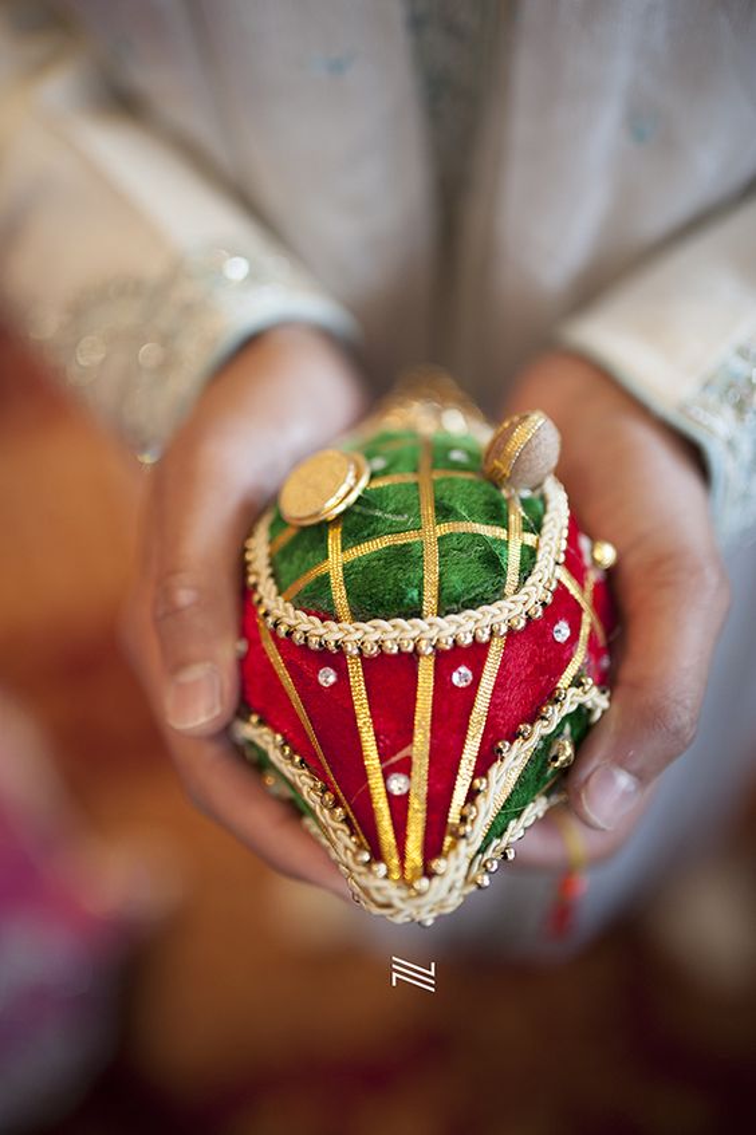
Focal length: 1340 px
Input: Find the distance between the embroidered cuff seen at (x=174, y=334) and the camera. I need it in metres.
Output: 0.441 metres.
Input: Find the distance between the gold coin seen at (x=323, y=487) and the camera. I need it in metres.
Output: 0.359 metres.
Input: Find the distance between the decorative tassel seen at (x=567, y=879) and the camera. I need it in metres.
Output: 0.456 metres.
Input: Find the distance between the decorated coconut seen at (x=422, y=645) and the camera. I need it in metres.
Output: 0.335 metres.
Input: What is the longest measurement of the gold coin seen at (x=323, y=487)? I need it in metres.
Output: 0.027 metres.
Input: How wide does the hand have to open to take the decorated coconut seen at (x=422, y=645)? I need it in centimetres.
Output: 9.3 centimetres.
